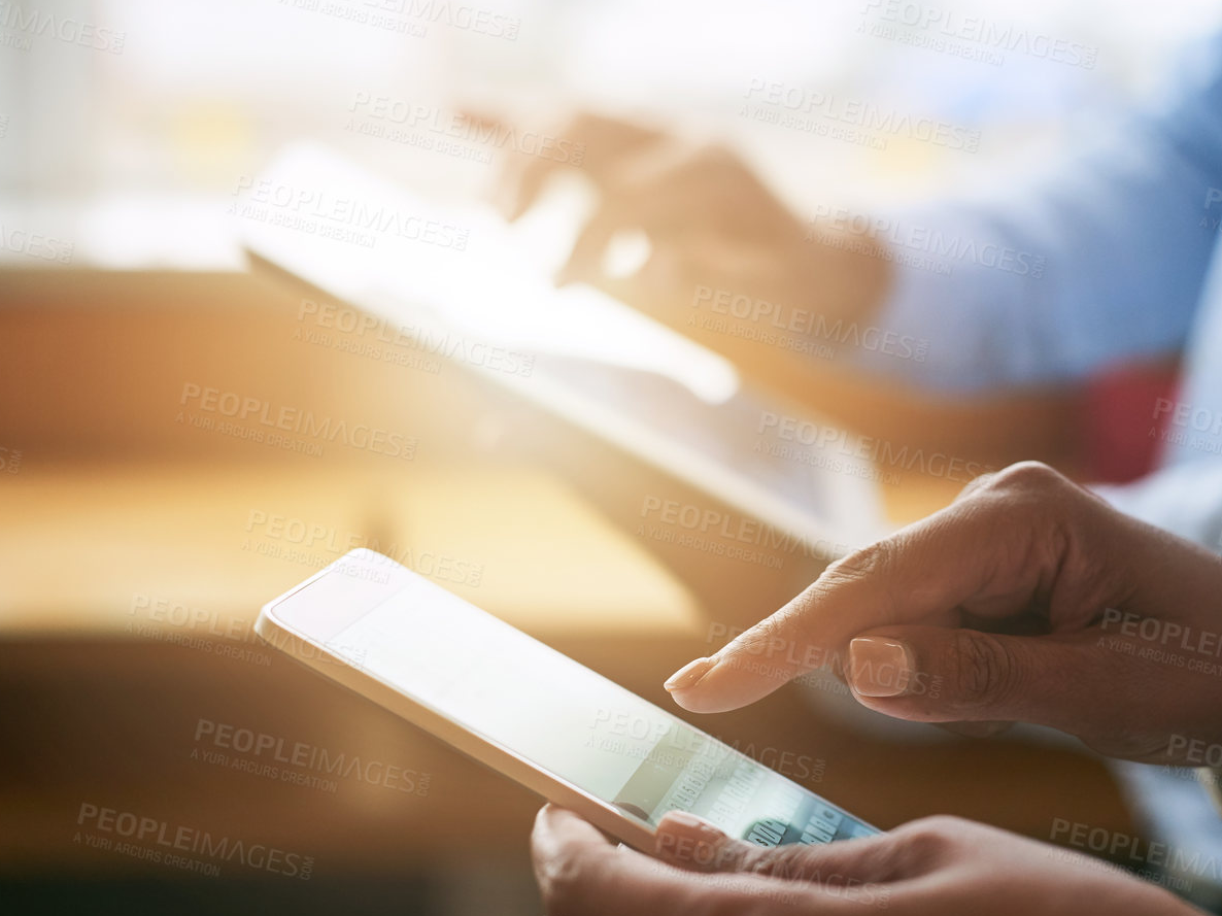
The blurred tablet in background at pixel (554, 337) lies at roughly 422 mm from the camera.
